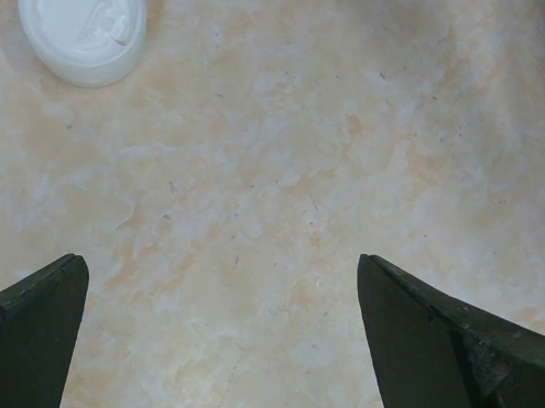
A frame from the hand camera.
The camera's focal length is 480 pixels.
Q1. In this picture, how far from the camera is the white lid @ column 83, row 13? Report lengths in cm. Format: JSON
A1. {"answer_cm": 34.7}

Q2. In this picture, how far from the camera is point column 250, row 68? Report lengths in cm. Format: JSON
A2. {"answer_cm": 42.5}

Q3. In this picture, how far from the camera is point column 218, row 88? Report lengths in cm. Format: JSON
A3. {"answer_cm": 41.5}

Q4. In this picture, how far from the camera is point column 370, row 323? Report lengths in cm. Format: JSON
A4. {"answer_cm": 14.1}

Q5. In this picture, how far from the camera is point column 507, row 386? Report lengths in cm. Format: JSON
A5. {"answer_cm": 7.6}

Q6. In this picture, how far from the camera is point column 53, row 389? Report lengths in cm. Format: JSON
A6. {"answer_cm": 11.5}

